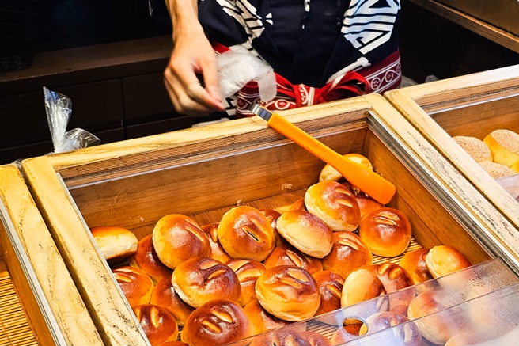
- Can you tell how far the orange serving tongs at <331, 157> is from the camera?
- approximately 1205 millimetres
